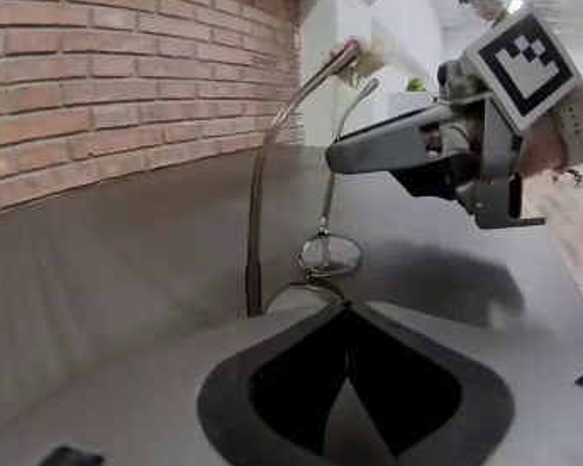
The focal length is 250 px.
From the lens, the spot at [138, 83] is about 22.3 inches away.
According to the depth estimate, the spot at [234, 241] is 10.9 inches from the camera.
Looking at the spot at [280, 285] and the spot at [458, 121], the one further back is the spot at [280, 285].
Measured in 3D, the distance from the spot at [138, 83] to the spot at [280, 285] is 26.7 inches.
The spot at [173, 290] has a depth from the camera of 8.1 inches.
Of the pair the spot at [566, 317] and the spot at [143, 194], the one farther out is the spot at [143, 194].
